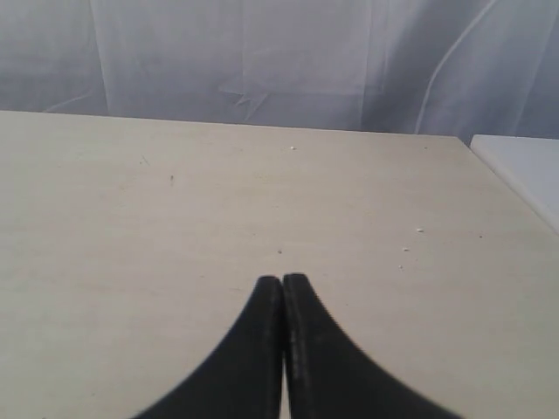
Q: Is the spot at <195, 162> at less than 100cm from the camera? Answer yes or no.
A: Yes
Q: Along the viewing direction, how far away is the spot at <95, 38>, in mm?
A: 722
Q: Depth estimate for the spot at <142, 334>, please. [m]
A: 0.329
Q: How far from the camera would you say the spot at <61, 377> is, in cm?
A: 29.4
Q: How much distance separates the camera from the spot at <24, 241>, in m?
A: 0.410
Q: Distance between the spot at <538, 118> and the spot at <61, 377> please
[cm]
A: 84.5
